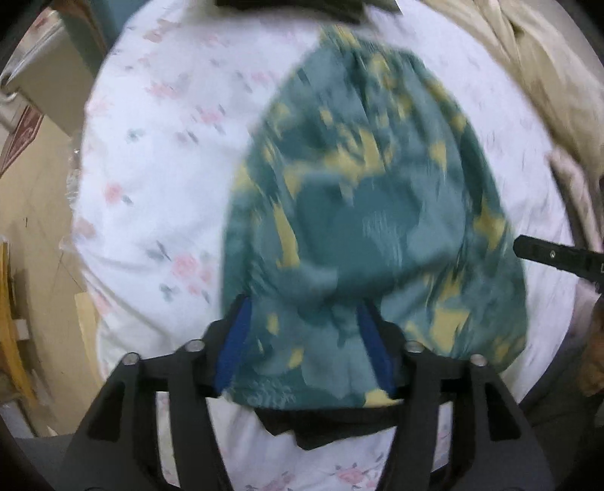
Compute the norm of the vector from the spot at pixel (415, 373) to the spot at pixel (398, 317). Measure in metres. 0.114m
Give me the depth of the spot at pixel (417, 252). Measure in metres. 0.165m
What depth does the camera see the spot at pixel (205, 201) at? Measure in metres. 0.164m
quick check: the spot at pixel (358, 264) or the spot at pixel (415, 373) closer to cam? the spot at pixel (415, 373)
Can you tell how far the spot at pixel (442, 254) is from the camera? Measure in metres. 0.170m
